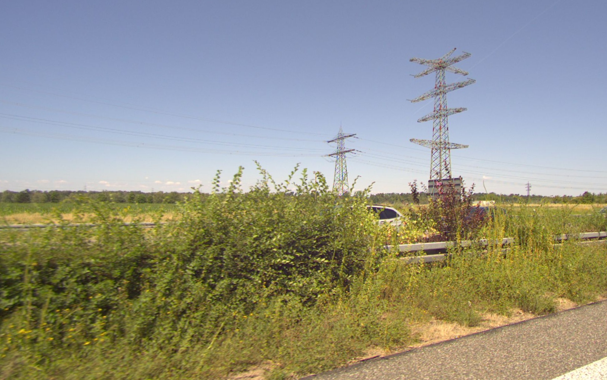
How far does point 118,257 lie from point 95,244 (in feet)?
1.41

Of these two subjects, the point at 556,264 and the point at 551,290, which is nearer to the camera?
the point at 551,290

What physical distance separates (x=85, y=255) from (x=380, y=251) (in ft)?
11.6

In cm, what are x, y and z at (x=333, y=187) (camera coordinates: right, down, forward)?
(39, -3, 479)

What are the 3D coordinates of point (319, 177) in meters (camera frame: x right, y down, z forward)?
(0.21, -0.16, 4.83)

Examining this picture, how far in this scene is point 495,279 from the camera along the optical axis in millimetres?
5059

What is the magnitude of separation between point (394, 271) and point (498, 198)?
2.67m

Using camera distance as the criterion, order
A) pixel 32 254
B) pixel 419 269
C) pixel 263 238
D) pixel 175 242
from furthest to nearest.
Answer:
pixel 419 269 > pixel 263 238 > pixel 175 242 > pixel 32 254

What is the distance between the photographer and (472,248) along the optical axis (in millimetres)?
6027

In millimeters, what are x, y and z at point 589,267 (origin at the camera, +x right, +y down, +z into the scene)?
(5254, 1363, 6421)

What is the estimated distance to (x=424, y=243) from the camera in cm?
580

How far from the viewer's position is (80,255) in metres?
3.60

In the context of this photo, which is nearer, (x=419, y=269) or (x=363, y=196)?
(x=363, y=196)

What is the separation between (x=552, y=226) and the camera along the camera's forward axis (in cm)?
768

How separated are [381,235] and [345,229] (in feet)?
1.88

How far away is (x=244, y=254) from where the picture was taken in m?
4.12

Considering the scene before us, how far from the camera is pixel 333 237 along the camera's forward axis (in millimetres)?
4684

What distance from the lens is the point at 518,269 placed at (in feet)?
18.4

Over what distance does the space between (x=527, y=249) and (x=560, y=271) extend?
781 mm

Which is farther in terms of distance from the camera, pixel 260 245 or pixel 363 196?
pixel 363 196

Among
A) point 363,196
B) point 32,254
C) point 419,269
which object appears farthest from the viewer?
point 419,269

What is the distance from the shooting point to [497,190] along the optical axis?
731 centimetres

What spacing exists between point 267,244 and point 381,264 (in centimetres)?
195
